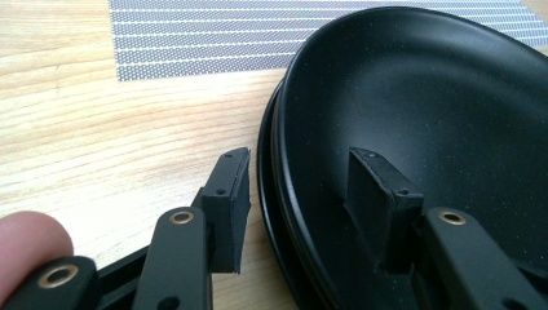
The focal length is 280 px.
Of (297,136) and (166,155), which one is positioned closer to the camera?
(297,136)

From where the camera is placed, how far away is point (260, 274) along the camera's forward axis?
0.122 m

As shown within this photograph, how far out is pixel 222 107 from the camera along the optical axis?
16.2 centimetres

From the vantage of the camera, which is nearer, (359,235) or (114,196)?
(359,235)

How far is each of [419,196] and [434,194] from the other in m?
0.081

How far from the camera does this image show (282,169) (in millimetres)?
89

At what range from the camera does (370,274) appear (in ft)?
0.287

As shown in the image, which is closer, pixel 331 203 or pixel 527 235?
pixel 331 203

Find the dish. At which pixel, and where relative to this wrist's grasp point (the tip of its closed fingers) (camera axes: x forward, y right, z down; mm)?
(419, 110), offset (50, 75, -34)

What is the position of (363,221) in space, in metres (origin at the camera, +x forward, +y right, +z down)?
(0.086, 0.028, 0.020)

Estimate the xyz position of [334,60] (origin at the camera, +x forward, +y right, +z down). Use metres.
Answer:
(0.135, 0.029, -0.046)

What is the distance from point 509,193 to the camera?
0.150 meters

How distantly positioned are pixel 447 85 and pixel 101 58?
0.684ft

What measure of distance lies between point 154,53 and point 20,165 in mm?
92

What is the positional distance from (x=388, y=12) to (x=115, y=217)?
17.8cm

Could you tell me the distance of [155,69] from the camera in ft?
0.543

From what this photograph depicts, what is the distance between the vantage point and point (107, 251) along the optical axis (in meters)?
0.113

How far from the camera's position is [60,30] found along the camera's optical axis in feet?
0.541
